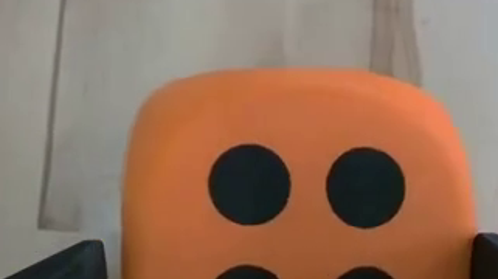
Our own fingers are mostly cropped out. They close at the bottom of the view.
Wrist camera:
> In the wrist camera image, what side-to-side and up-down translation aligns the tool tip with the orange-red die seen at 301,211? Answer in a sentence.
The end effector points straight at the orange-red die seen at 301,211 after shifting 0.0 centimetres right and 1.2 centimetres up.
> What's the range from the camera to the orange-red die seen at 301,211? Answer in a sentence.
From where the picture was taken, the orange-red die seen at 301,211 is about 10.7 centimetres away.
